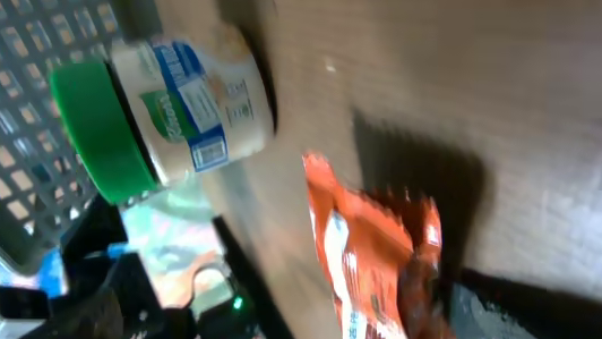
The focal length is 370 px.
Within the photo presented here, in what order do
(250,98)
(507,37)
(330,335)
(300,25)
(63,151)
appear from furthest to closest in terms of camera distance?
(63,151) → (330,335) → (250,98) → (300,25) → (507,37)

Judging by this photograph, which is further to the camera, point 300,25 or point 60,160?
point 60,160

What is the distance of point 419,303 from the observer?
88 millimetres

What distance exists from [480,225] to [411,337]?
1.31 inches

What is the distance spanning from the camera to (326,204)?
104mm

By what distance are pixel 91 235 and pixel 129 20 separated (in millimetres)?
234

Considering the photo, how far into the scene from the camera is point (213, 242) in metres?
1.144

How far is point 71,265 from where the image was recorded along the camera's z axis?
0.364m

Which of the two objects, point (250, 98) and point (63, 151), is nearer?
point (250, 98)

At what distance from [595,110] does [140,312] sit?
1.159ft

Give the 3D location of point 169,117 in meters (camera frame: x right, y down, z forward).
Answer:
(-0.055, -0.022, 0.151)

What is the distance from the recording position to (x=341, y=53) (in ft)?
0.316

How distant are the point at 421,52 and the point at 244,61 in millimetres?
103

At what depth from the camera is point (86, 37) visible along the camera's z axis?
375 mm

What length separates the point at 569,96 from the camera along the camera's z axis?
0.051 metres

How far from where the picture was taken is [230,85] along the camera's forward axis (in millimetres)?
159

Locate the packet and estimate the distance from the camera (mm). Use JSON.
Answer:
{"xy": [378, 273], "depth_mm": 87}

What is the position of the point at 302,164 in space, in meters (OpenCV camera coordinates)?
(0.001, -0.002, 0.161)
